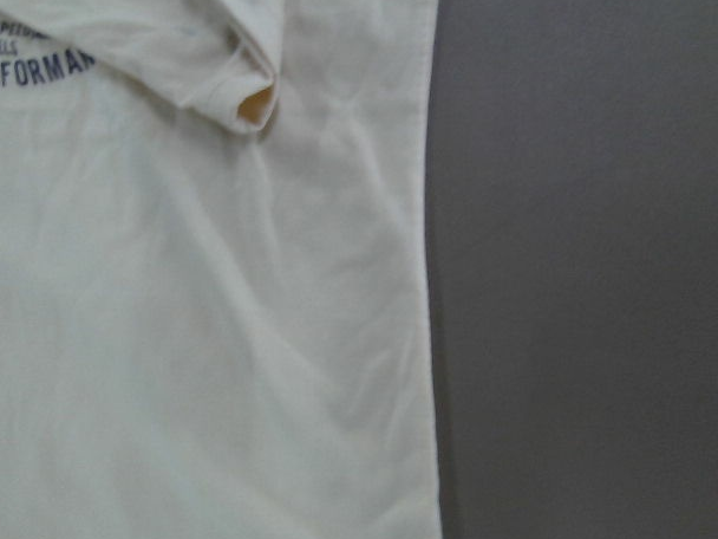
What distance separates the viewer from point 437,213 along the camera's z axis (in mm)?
203

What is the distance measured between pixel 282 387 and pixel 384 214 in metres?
0.075

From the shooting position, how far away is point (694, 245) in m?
0.189

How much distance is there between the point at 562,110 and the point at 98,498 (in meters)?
0.229

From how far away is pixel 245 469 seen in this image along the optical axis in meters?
0.205

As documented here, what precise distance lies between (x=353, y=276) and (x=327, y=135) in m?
0.055

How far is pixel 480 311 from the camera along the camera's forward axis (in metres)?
0.199

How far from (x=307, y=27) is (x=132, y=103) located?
0.076 metres

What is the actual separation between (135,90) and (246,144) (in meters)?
0.051

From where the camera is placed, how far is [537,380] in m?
0.195

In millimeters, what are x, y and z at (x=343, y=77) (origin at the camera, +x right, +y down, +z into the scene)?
(-6, -73, 208)

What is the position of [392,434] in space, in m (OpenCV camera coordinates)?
(0.012, 0.060, 0.200)

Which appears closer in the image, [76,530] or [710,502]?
[710,502]

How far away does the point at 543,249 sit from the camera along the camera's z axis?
0.645ft

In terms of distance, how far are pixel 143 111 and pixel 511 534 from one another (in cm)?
21.2

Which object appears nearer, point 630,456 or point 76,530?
point 630,456

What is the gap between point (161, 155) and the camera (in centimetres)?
21.5

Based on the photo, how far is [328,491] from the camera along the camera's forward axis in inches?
7.91

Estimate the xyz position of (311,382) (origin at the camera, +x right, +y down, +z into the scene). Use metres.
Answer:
(-0.018, 0.042, 0.204)

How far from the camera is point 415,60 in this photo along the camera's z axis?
20.3cm

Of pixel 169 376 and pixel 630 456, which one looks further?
pixel 169 376
